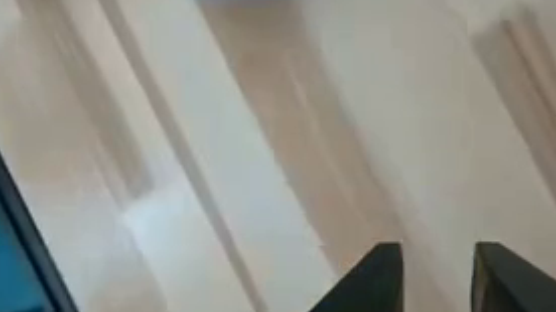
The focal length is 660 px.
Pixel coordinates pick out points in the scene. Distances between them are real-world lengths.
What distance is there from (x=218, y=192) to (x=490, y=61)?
0.128 meters

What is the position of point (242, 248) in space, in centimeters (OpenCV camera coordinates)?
(-1.4, 3.9, 28.0)

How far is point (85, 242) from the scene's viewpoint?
0.330 meters

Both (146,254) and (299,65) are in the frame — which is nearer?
(299,65)

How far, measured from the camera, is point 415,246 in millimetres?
237

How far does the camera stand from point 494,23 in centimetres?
20.9

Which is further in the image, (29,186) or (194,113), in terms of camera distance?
(29,186)

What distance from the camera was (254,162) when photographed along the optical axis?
0.270 meters

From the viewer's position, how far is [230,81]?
27.0cm

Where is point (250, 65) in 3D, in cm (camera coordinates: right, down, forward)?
(-1.0, -3.6, 26.4)

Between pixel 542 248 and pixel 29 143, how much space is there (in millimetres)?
249

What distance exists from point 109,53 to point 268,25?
8.4cm

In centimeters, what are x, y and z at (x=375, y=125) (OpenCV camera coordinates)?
(3.7, -1.1, 23.8)

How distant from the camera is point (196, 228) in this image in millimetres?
292

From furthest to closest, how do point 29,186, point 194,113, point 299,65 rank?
point 29,186 → point 194,113 → point 299,65

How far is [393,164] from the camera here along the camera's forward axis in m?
0.236

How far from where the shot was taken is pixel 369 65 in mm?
236

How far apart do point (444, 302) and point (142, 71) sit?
161 millimetres

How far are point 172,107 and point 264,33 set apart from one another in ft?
0.187

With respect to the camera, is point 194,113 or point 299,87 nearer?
point 299,87

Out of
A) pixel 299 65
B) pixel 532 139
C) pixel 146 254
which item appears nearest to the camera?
pixel 532 139

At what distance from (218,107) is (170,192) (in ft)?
0.156

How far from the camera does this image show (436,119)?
22.5 centimetres
